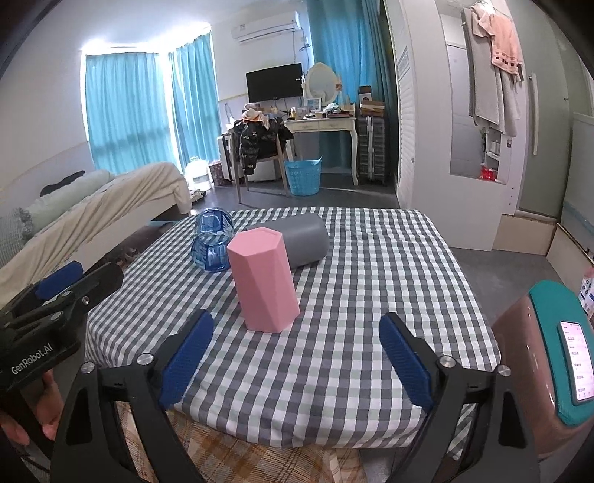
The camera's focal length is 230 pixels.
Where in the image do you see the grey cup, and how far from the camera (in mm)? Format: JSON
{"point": [301, 240], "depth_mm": 291}
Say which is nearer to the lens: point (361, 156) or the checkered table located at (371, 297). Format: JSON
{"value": "checkered table located at (371, 297)"}
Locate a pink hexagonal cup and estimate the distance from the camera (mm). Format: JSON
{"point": [266, 284], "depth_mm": 203}
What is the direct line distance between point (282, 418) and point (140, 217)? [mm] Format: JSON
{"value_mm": 1606}
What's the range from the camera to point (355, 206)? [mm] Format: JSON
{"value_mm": 1816}
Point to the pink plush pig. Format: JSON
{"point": null}
